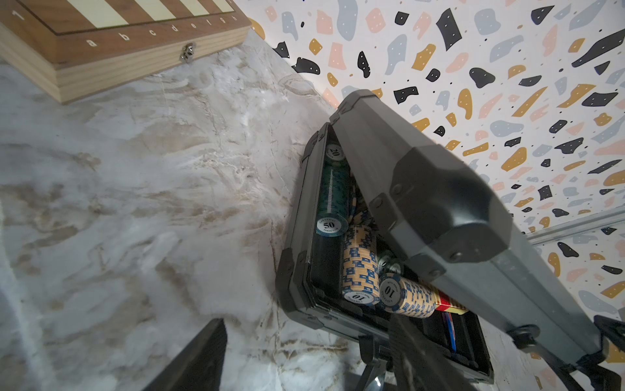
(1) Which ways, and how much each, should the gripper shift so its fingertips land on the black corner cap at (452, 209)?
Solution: 0.069 m right, 0.038 m up and 0.031 m forward to get there.
